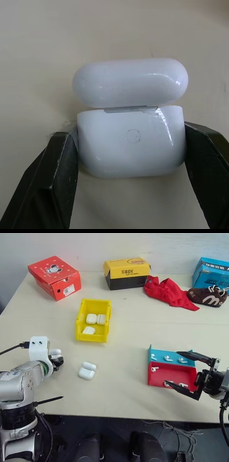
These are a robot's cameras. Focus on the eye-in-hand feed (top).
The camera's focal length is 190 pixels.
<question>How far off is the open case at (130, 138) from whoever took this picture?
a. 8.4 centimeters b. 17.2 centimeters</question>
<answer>a. 8.4 centimeters</answer>
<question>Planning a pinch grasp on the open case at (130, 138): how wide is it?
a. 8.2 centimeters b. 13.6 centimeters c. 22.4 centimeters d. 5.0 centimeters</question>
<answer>d. 5.0 centimeters</answer>
